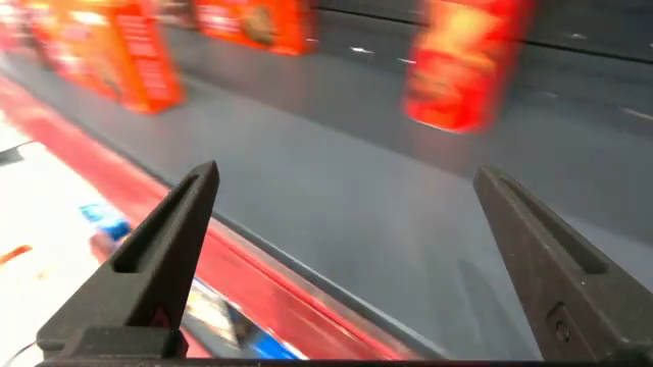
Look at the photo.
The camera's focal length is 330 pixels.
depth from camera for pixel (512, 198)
It's roughly 4.1 in from the lens.

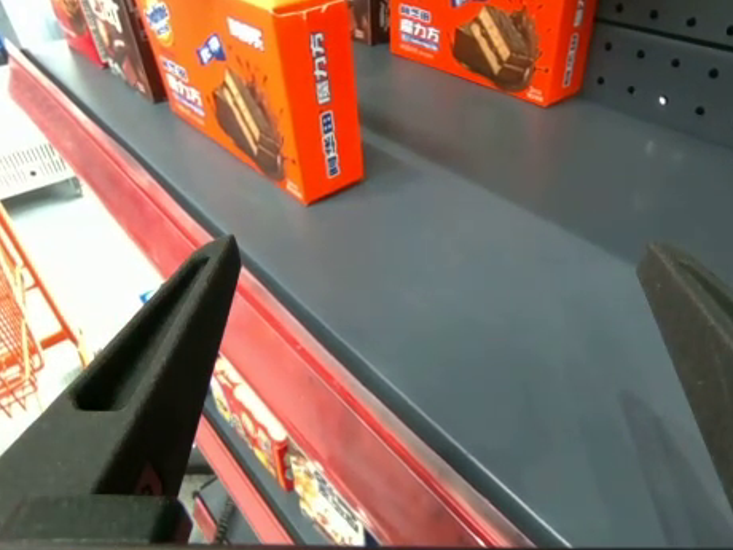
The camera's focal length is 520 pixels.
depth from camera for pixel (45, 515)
It's roughly 2.4 in from the lens.

